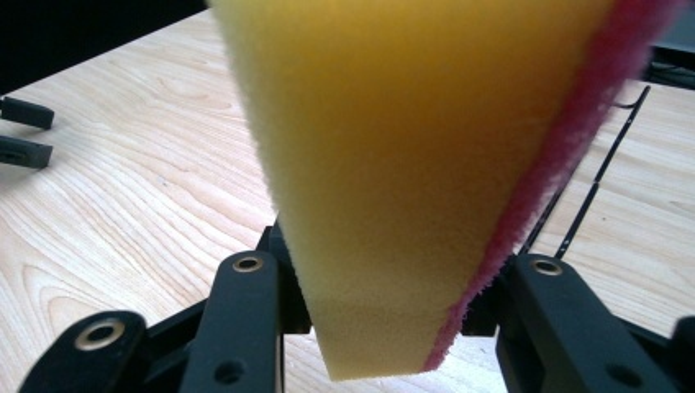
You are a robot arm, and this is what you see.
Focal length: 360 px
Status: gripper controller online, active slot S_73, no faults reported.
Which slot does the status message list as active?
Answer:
The active slot is S_73.
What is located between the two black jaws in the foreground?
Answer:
A yellow sponge with a reddish-pink side is between the jaws.
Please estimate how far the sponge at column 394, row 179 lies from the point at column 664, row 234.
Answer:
Approx. 27.1cm
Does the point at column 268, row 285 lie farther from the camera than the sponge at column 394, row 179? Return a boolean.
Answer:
True
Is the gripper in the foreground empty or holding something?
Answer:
Holding something
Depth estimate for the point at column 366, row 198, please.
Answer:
Approx. 4.5cm
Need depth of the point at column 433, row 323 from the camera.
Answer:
Approx. 6.8cm
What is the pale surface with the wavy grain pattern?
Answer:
It is a wood-grain tabletop.
